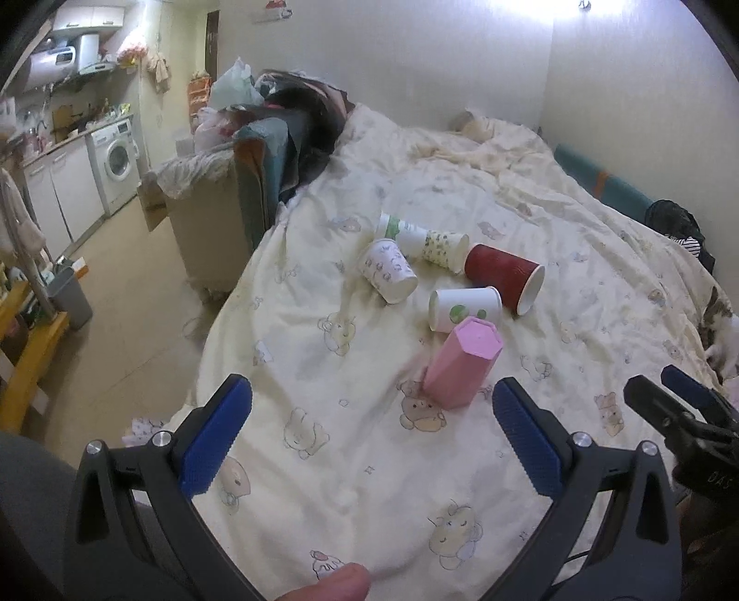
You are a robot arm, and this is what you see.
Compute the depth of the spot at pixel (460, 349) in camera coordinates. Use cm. Close to 24.7 centimeters.
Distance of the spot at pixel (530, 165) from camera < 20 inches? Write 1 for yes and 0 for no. 0
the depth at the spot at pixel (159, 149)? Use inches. The depth is 79.9 inches.
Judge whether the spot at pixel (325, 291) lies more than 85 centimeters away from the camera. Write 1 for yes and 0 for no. 0
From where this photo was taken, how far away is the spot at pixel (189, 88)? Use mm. It's about 2265 millimeters away.
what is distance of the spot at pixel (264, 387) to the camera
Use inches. I'd say 9.7 inches.
